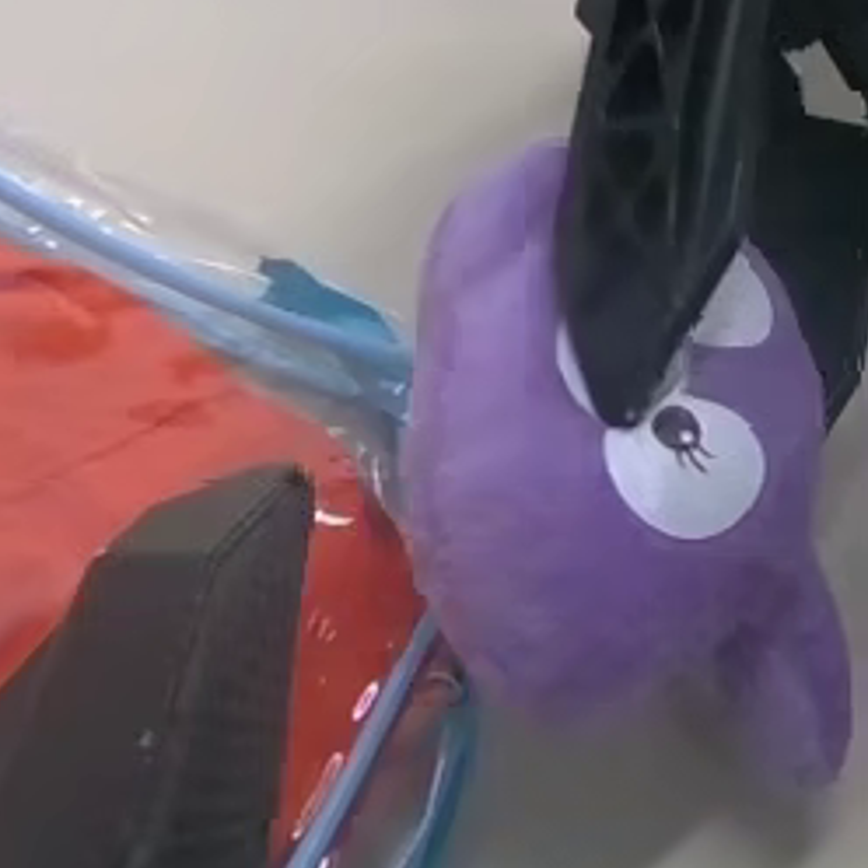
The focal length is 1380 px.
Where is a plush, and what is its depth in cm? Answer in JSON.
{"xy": [600, 565], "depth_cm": 18.7}
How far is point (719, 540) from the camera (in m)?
0.189
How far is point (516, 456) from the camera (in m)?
0.187
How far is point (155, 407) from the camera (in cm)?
25.3
